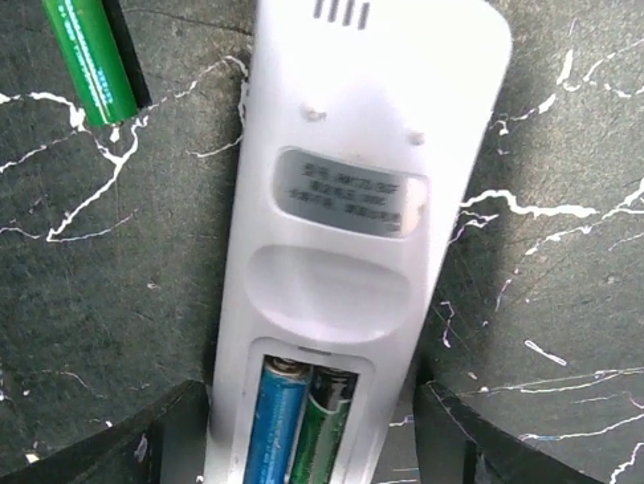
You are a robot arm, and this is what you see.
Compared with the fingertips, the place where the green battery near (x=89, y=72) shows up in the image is higher.
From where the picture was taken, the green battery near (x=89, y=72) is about 0.11 metres away.
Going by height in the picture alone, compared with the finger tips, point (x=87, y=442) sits lower.
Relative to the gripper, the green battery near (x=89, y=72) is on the left.
